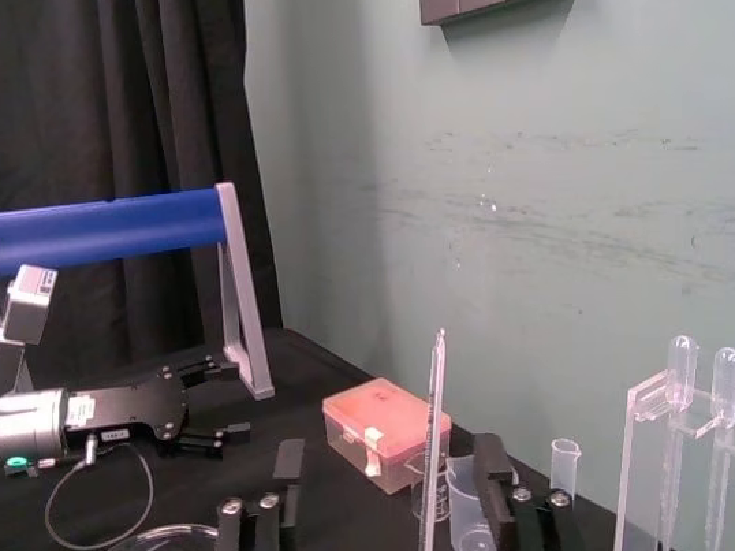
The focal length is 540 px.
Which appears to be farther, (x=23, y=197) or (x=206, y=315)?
(x=23, y=197)

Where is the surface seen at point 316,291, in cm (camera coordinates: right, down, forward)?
(-13.7, 4.3, 143.4)

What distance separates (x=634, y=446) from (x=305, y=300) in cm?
123.4

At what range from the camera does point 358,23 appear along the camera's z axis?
1035mm

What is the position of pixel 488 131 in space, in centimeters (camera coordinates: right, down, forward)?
(18.6, -22.2, 83.0)

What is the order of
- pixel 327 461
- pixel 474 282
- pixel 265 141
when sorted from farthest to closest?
pixel 265 141, pixel 474 282, pixel 327 461

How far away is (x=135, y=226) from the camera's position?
63.6 centimetres

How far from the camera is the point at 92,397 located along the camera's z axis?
459mm

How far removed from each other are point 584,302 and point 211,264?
26.76 inches

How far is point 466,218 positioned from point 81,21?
878 millimetres

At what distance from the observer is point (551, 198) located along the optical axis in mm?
765

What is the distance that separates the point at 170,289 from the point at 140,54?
1.601 feet

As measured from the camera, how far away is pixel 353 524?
0.478 m

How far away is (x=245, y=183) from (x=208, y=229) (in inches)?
14.55

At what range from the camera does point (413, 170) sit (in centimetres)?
99.6

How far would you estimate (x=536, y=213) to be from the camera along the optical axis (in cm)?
79.0

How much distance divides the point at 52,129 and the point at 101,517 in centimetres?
93.6

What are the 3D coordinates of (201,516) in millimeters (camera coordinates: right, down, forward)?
(-155, 224, 499)

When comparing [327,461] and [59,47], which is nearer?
[327,461]

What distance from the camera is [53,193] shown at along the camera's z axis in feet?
3.830

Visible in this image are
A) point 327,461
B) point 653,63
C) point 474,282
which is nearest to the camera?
point 327,461

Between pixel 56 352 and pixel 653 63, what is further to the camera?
pixel 56 352

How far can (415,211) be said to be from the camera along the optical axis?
3.345 feet
